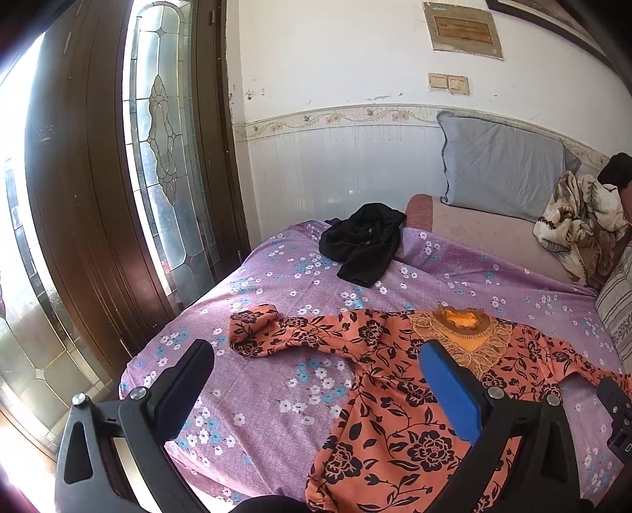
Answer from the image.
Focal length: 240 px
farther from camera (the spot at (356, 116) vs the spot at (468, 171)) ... The spot at (356, 116).
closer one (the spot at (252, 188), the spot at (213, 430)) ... The spot at (213, 430).
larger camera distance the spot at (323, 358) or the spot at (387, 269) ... The spot at (387, 269).
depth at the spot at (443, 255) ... 69.5 cm.
